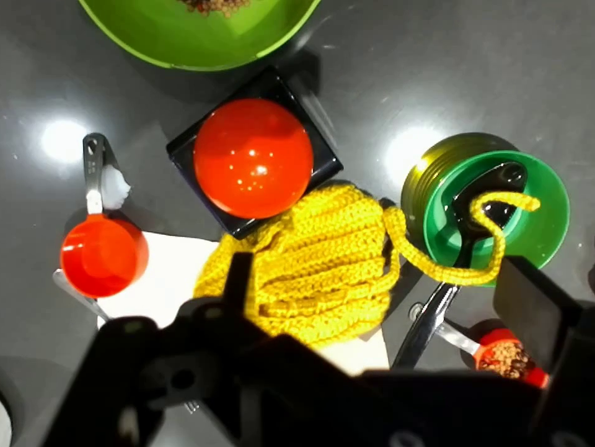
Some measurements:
The surface at (67, 77) sits deeper in the scene than the surface at (192, 362), by 12 inches.
The 3D distance between the surface at (401, 95) and the surface at (260, 227) comes to 7 inches.
From the viewpoint of this photo, the surface at (260, 227) is 16 inches away.
Relative to the camera, the surface at (296, 211) sits at a depth of 15 inches.
